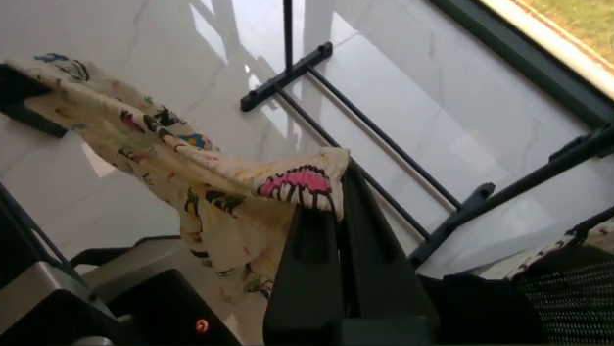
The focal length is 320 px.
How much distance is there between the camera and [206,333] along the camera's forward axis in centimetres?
60.5

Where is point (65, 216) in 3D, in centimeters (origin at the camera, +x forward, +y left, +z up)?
(89.2, 70.0, -12.5)

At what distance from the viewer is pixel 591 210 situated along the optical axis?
0.864 metres

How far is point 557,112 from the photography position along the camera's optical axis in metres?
0.930

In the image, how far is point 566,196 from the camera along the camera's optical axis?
0.873 metres

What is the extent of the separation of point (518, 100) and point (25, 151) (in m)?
1.538

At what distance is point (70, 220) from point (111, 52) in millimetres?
596

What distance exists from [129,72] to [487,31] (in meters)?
1.188

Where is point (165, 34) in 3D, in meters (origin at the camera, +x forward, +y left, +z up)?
(1.135, 0.517, 0.504)

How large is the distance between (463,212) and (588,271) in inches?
10.75

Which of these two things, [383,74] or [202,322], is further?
[383,74]

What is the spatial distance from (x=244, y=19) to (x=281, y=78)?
325mm

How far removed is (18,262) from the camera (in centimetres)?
41.2

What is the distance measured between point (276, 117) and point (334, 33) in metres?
0.383

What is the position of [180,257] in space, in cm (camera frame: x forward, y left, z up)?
(66.5, 26.8, -17.9)

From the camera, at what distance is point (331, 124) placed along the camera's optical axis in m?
0.992

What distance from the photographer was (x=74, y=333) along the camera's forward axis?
403 millimetres

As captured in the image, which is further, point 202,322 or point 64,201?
point 64,201

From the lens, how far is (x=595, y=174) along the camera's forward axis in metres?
0.890

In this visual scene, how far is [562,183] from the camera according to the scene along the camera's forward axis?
2.898 ft
